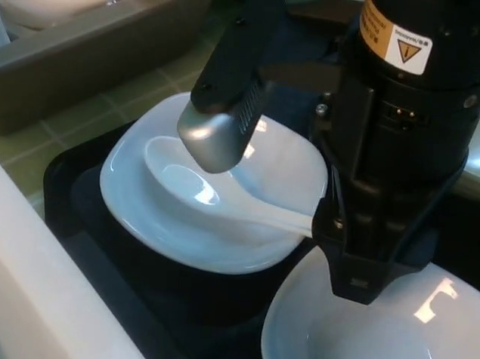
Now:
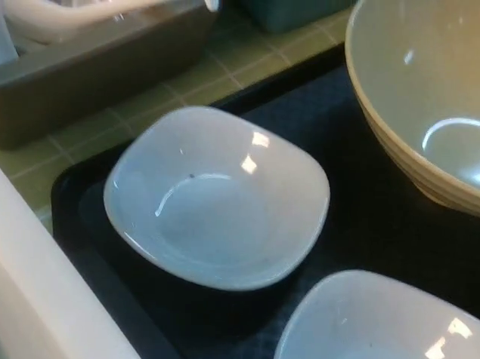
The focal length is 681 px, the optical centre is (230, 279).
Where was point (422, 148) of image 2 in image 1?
hidden
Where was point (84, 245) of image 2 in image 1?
[77, 231]
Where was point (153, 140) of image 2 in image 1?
[146, 125]
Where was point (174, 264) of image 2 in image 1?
[168, 249]
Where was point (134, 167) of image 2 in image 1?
[128, 152]
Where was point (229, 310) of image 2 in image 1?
[223, 295]
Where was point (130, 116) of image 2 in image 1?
[123, 102]
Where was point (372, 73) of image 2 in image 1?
hidden
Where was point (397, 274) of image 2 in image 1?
hidden
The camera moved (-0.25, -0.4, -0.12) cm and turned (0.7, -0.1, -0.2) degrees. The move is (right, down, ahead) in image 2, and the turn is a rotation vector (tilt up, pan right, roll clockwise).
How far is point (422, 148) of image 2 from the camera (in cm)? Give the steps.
Same point in image 1: hidden, so can't triangulate
Depth ≈ 49.2 cm
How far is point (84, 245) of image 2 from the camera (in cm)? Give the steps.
Same point in image 1: (77, 231)
Lens distortion: small
With the camera's turn undone = (77, 231) rotated by (-0.7, 0.1, 0.2) degrees = (79, 239)
Disparity in y = 239 - 245 = -6 px, too small to triangulate
Depth ≈ 40.5 cm
